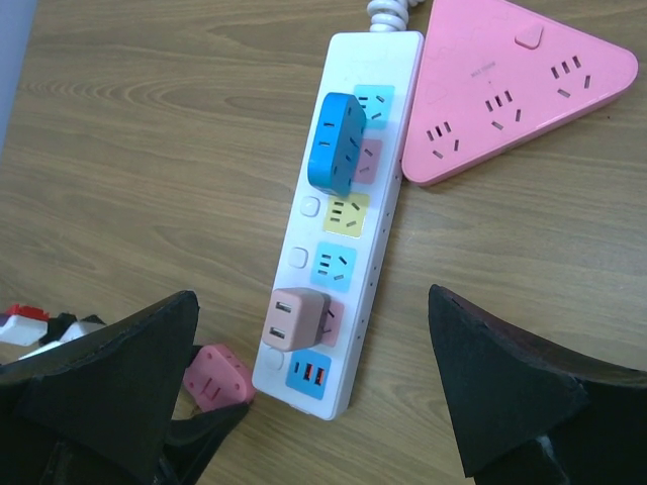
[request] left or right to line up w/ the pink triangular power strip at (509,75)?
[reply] Right
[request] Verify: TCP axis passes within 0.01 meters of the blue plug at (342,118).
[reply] No
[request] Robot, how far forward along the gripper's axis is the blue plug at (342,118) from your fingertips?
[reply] About 0.139 meters
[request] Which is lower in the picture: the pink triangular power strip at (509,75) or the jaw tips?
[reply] The jaw tips
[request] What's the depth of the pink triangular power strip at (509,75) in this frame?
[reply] About 0.253 meters
